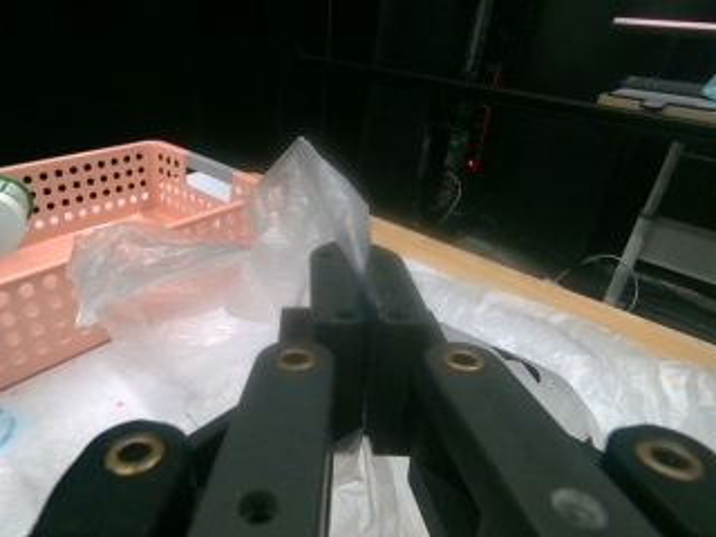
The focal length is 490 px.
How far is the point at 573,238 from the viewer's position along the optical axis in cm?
172.2

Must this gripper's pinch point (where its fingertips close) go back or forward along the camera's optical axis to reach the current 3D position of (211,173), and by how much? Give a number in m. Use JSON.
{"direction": "forward", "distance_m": 0.363}

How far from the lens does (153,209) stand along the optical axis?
0.548m

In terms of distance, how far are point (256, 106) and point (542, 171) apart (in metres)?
1.014

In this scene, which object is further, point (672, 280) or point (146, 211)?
point (672, 280)

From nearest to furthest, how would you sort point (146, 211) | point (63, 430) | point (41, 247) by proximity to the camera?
point (63, 430) < point (41, 247) < point (146, 211)

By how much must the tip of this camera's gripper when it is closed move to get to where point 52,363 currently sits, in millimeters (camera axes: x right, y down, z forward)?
(-210, 60, 206)

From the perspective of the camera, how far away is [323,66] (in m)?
1.360

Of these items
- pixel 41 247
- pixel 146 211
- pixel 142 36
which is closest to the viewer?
pixel 41 247

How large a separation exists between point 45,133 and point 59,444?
98.2 centimetres

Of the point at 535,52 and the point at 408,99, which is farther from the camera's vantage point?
the point at 535,52

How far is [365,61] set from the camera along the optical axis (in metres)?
1.557

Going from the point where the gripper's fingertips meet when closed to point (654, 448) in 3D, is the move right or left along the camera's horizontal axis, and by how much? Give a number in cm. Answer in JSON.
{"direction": "right", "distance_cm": 3.6}

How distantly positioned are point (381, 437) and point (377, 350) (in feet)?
0.052

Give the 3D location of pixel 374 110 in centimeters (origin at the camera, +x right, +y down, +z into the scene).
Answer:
(5.5, -54.5, 169.2)

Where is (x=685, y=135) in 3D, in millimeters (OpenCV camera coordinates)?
(579, -237, 917)

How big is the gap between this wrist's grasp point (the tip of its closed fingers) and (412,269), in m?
0.392

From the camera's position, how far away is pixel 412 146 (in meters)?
1.680

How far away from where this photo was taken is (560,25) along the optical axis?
172.7cm

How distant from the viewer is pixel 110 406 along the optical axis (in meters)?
0.298

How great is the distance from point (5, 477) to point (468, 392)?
291 millimetres

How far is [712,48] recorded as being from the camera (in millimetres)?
1462

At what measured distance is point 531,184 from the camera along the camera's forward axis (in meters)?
1.814

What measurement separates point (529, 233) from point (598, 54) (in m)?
0.627

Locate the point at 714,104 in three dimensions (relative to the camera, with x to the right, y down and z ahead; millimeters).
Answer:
(739, -343, 1081)

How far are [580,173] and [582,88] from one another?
0.318 metres

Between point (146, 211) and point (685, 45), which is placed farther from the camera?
point (685, 45)
